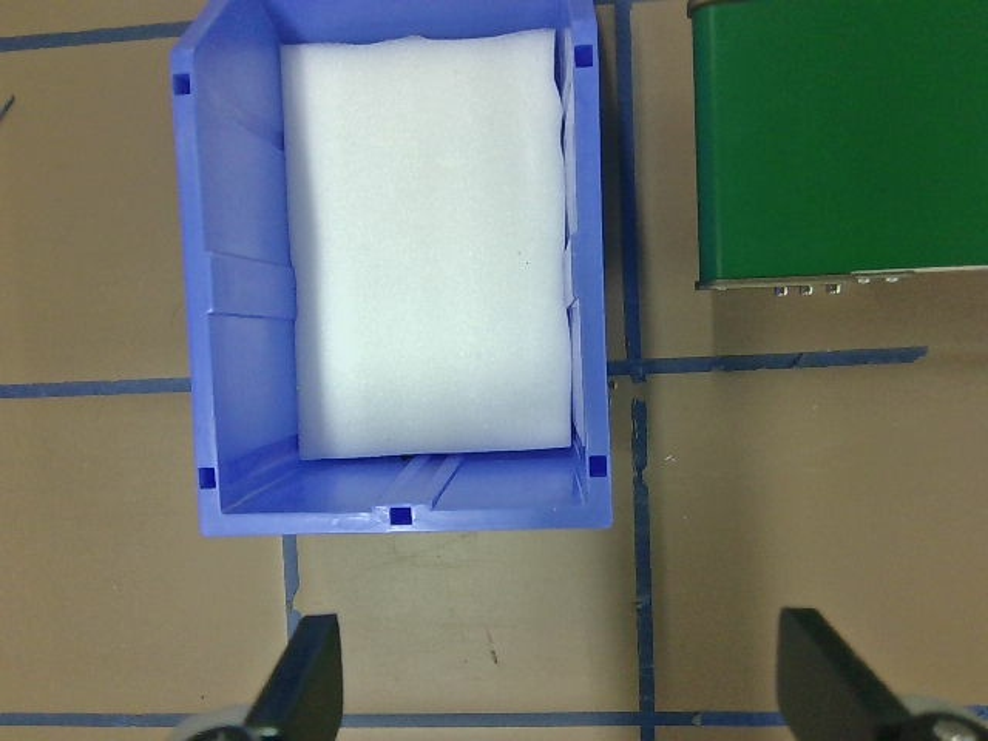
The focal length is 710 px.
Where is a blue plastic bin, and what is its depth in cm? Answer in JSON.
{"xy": [258, 490], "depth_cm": 38.9}
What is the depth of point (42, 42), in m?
0.486
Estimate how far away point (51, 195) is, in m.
0.491
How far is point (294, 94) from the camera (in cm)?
44.1
